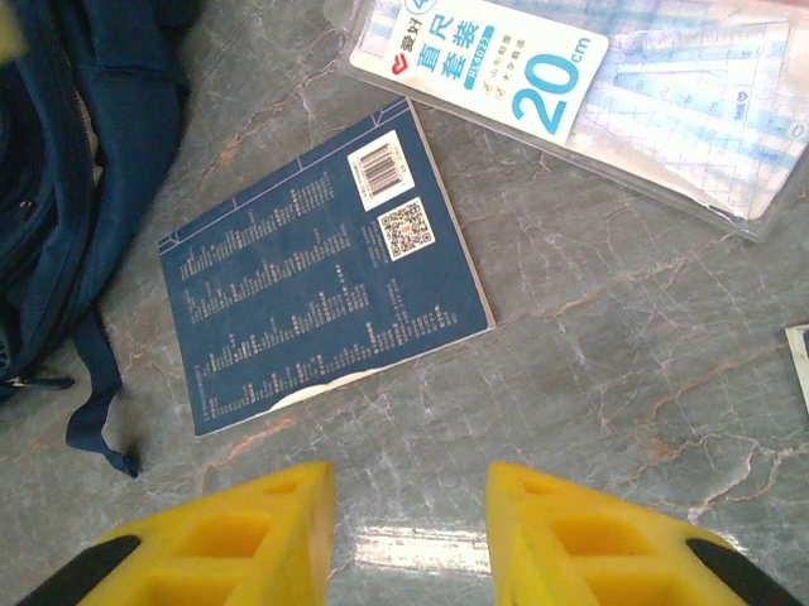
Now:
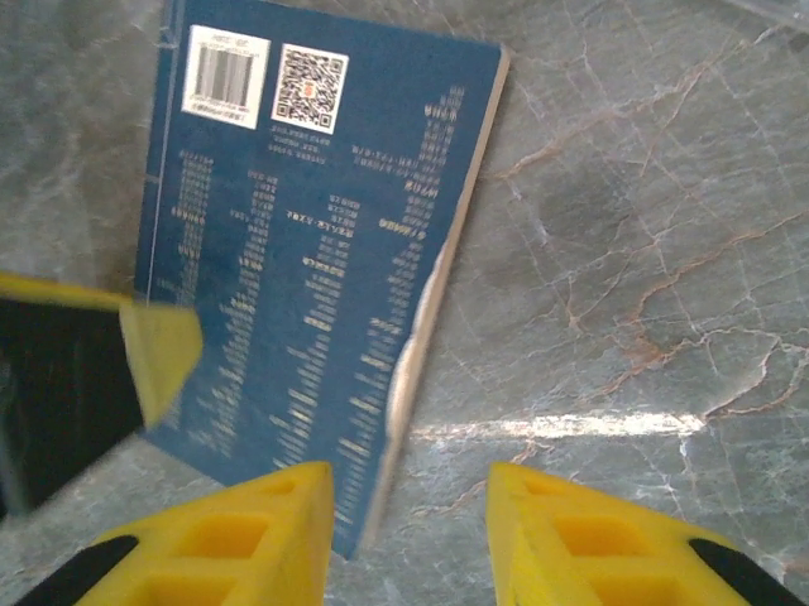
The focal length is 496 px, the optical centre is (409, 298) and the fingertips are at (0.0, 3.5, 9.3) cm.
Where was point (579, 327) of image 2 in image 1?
[608, 427]
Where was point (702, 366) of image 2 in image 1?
[702, 462]
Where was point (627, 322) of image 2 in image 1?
[644, 425]
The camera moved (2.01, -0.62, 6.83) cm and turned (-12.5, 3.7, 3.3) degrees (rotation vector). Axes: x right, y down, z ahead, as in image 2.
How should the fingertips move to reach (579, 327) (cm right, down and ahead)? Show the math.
Match in image 1: (608, 427)
Lens distortion: small
With the camera's turn undone = (608, 427) rotated by (12.5, -3.7, -3.3) degrees = (570, 304)
Disparity in y = 304 - 327 = -23 px
Pixels from centre = 304 - 298 = 6 px
Depth = (focal length * move down - pixels from centre * move ahead) / disparity = (496 * (-0.62) - 6 * 6.83) / (-23) = (-307.52 - 40.98) / (-23) = -348.5 / (-23) = 15.2 cm
Right of the camera = (x - centre x) * depth / focal length = (579 - 409) * 15.2 / 496 = 5.2 cm
Down from the camera = (y - centre y) * depth / focal length = (327 - 298) * 15.2 / 496 = 0.9 cm
Offset = (right, down, depth) - fingertips = (5.2, 0.9, 15.2) - (0.0, 3.5, 9.3) = (5.2, -2.6, 5.9) cm
Would the fingertips close on that exact spot? no
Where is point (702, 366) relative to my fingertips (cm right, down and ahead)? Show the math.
Match in image 1: (702, 462)
Lens distortion: small
With the camera's turn undone = (702, 462) rotated by (12.5, -3.7, -3.3) degrees = (655, 330)
Disparity in x = 655 - 702 = -47 px
Pixels from centre = 655 - 409 = 246 px
Depth = (focal length * move right - pixels from centre * move ahead) / disparity = (496 * 2.01 - 246 * 6.83) / (-47) = (996.96 - 1680.18) / (-47) = -683.22 / (-47) = 14.5 cm
Right of the camera = (x - centre x) * depth / focal length = (702 - 409) * 14.5 / 496 = 8.6 cm
Down from the camera = (y - centre y) * depth / focal length = (366 - 298) * 14.5 / 496 = 2.0 cm
Offset = (right, down, depth) - fingertips = (8.6, 2.0, 14.5) - (0.0, 3.5, 9.3) = (8.6, -1.5, 5.2) cm
Would the fingertips close on that exact spot? no
